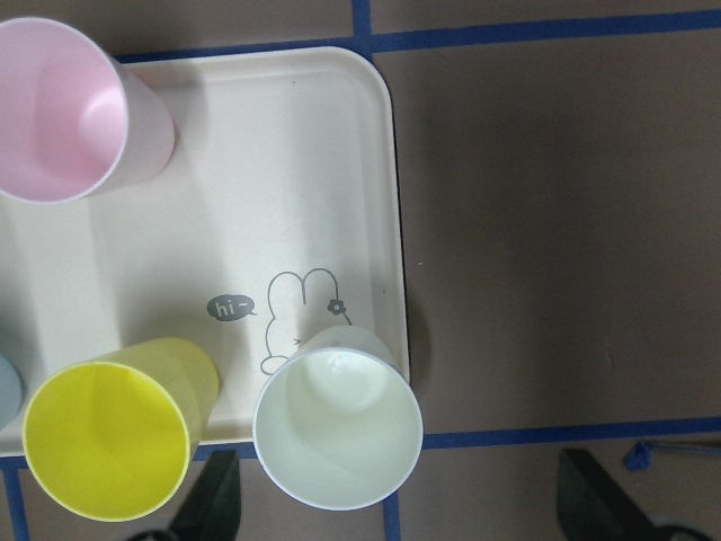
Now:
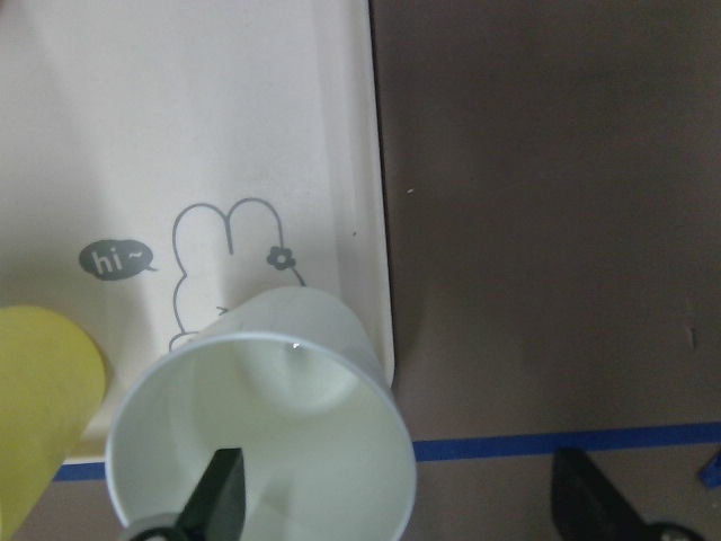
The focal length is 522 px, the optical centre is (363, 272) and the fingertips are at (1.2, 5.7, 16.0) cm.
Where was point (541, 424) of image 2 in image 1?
[512, 422]
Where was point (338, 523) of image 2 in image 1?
[378, 470]
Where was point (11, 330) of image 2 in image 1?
[175, 352]
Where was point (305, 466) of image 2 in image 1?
[357, 442]
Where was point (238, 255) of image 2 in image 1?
[309, 304]
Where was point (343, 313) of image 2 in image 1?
[377, 342]
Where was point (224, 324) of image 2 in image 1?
[307, 346]
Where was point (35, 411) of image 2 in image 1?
[197, 400]
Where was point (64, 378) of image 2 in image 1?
[204, 383]
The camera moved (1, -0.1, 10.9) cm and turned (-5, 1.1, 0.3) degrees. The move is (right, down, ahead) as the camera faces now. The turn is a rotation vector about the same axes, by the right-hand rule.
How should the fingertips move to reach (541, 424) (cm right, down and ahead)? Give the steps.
In image 1: (512, 422)
Lens distortion: small
With the camera's turn undone = (512, 422) rotated by (5, -1.1, -0.3) degrees = (499, 372)
Parallax in y = 372 − 424 = -52 px
Pixels from centre = 372 − 272 = 100 px
Depth = (focal length × move down − pixels from centre × move ahead) / parallax = (522 × (-0.1) − 100 × 10.9) / (-52) = (-52.2 − 1090) / (-52) = -1142.2 / (-52) = 22.0 cm
Right of the camera = (x − centre x) × depth / focal length = (541 − 363) × 22.0 / 522 = 7.5 cm
Down from the camera = (y − centre y) × depth / focal length = (424 − 272) × 22.0 / 522 = 6.4 cm
Offset = (right, down, depth) − fingertips = (7.5, 6.4, 22.0) − (1.2, 5.7, 16.0) = (6.3, 0.7, 6.0) cm
Would the fingertips close on that exact spot? no
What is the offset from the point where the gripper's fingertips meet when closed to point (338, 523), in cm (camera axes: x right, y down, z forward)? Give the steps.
In image 1: (378, 470)
Lens distortion: small
With the camera's turn undone = (378, 470) rotated by (5, -1.1, -0.3) degrees = (369, 419)
Parallax in y = 419 − 523 = -104 px
Pixels from centre = 419 − 272 = 147 px
Depth = (focal length × move down − pixels from centre × move ahead) / parallax = (522 × (-0.1) − 147 × 10.9) / (-104) = (-52.2 − 1602.3) / (-104) = -1654.5 / (-104) = 15.9 cm
Right of the camera = (x − centre x) × depth / focal length = (338 − 363) × 15.9 / 522 = -0.8 cm
Down from the camera = (y − centre y) × depth / focal length = (523 − 272) × 15.9 / 522 = 7.6 cm
Offset = (right, down, depth) − fingertips = (-0.8, 7.6, 15.9) − (1.2, 5.7, 16.0) = (-2.0, 1.9, -0.1) cm
Would the fingertips close on that exact spot? no
